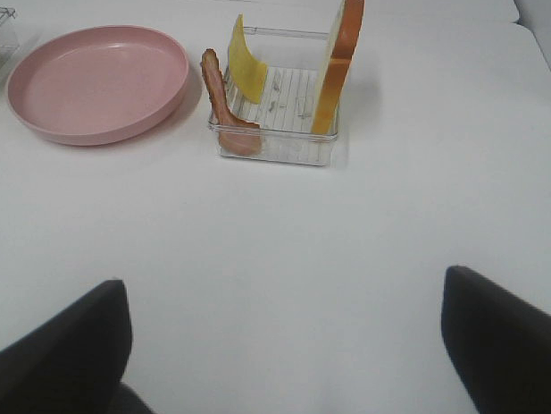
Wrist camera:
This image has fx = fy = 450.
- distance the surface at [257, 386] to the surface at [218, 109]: 261 millimetres.
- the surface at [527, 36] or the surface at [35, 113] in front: The surface at [35, 113].
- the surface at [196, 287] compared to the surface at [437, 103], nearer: The surface at [196, 287].
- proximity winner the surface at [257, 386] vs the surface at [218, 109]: The surface at [257, 386].
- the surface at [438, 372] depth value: 349 millimetres.
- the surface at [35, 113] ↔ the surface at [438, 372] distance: 487 millimetres.
